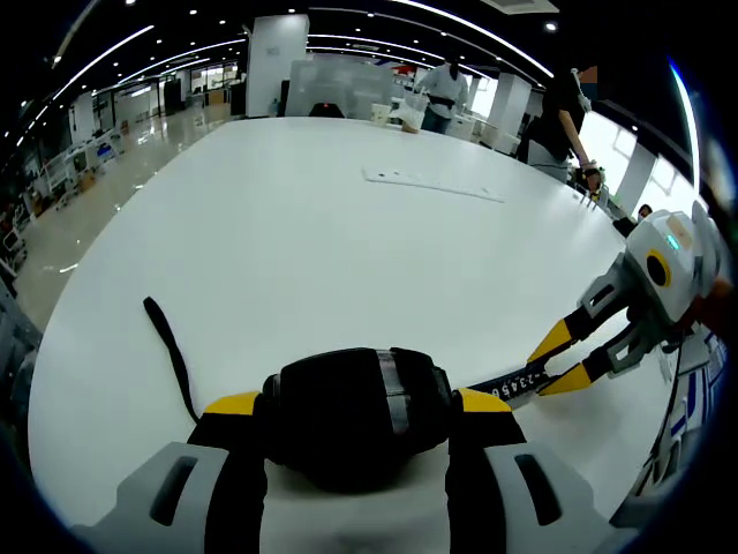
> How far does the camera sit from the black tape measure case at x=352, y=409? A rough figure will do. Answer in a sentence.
Judging by eye, the black tape measure case at x=352, y=409 is 7 cm from the camera.
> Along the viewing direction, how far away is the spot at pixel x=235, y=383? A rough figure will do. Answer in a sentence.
The distance between the lens and the spot at pixel x=235, y=383 is 14 cm.
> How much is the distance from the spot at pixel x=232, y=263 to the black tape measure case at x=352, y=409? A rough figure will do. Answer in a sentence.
The real-world distance between the spot at pixel x=232, y=263 and the black tape measure case at x=352, y=409 is approximately 20 cm.
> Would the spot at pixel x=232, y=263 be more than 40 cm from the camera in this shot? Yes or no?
no
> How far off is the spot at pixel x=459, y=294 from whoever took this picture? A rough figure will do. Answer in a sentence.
Along the camera's viewing axis, the spot at pixel x=459, y=294 is 23 cm out.
